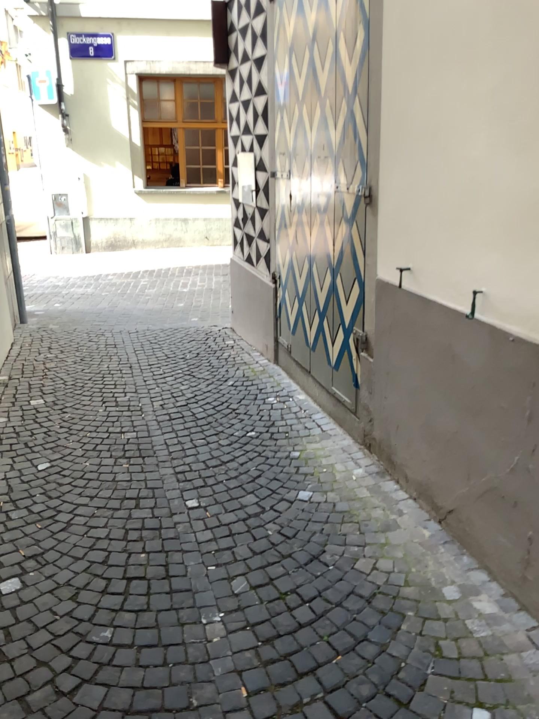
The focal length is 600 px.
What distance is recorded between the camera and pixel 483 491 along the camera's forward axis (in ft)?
7.50

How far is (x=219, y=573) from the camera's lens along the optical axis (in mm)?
2414

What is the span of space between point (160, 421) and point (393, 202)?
2051 mm

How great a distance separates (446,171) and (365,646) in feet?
5.73

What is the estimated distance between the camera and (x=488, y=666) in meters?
1.91

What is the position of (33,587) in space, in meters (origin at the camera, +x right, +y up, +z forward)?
(-0.89, -0.89, 2.26)

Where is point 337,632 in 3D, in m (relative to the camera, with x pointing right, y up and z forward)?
(0.24, -0.98, 2.08)

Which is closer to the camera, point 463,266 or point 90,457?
point 463,266

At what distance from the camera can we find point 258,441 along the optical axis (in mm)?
3592

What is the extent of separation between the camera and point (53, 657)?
6.40 ft

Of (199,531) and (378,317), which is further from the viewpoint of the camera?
(378,317)

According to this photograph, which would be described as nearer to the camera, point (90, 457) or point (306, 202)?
point (90, 457)

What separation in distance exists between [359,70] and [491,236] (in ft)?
4.04

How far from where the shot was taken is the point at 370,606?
2193mm

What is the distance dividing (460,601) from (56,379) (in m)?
3.43

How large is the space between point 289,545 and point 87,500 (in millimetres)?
1023

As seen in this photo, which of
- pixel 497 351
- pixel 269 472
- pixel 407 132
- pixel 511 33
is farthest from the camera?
pixel 269 472

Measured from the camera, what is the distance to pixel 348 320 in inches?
132

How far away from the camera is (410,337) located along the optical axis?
2.71m

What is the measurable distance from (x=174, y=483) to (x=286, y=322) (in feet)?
5.59

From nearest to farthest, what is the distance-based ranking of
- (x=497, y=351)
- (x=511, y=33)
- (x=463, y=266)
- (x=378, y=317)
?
(x=511, y=33) → (x=497, y=351) → (x=463, y=266) → (x=378, y=317)

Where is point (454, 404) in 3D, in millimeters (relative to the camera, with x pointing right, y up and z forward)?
(755, -214, 2416)

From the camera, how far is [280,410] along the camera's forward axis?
4016 mm
